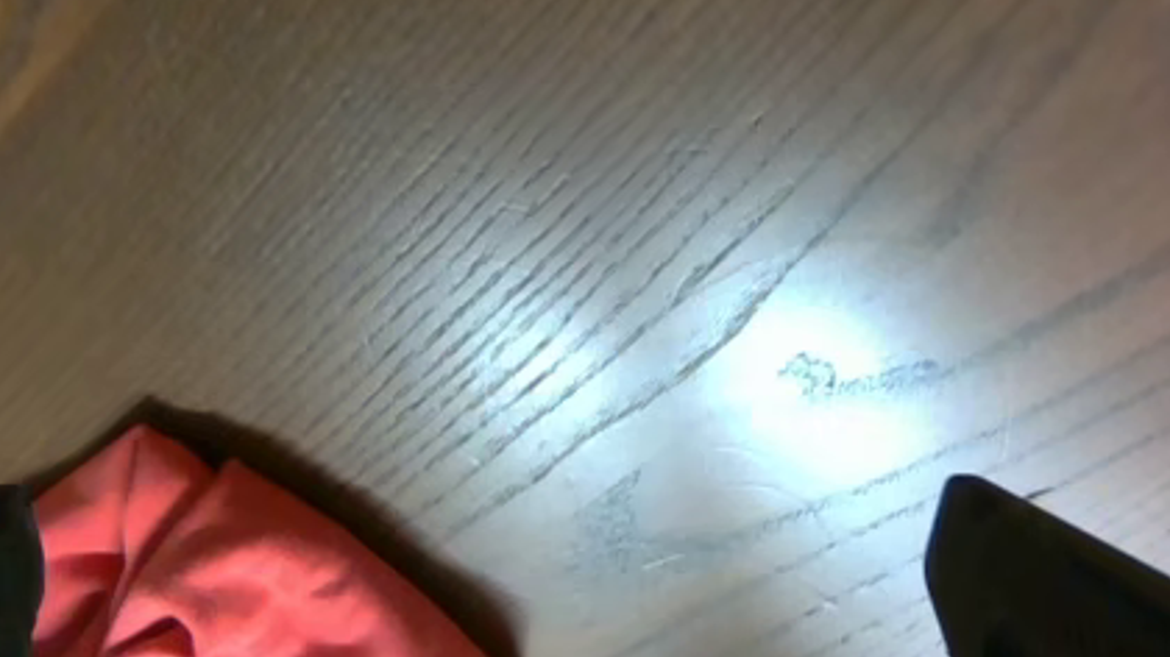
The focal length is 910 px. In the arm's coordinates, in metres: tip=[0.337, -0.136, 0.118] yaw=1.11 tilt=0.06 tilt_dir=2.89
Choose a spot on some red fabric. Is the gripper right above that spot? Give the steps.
Red fabric: pixel (227, 619)
Spot straight below the gripper: (487, 175)
Gap right in the picture ≈ -0.067 m
Gap up in the picture ≈ -0.116 m
Picture right, in the arm's axes = (cos(yaw), sin(yaw)) = (cos(1.11), sin(1.11)) = (0.445, 0.896)
Picture up, in the arm's axes = (-sin(yaw), cos(yaw)) = (-0.896, 0.445)
Move = gap right · picture right + gap up · picture up = -0.067 · (0.445, 0.896) + (-0.116) · (-0.896, 0.445) = (0.074, -0.112) m
Goal = tip + move = (0.337, -0.136) + (0.074, -0.112) = (0.411, -0.248) m
Length of the move = √(0.074² + (-0.112)²) = 0.134 m
Lined up (within 0.02 m)? 0.134 ≥ 0.02, so no
